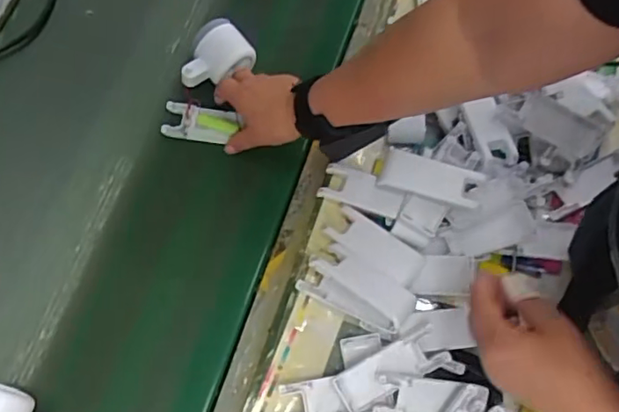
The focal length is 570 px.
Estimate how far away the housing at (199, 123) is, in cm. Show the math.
Edge pixels: (166, 110), (239, 124)
True span ≈ 8.4 cm
Apparent span = √((239 − 166)² + (124 − 110)²) = 74 px
Depth = focal length × true span / apparent span = 570 × 8.4 / 74 = 64.7 cm
